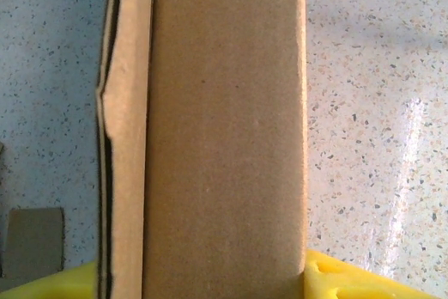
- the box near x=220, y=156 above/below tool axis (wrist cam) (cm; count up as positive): 3.7
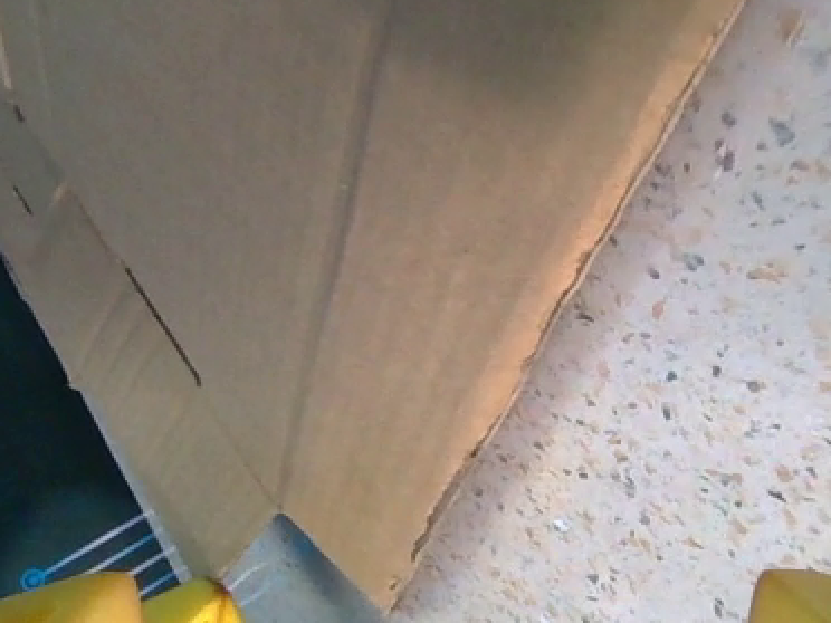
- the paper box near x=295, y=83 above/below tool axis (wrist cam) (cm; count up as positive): 2.8
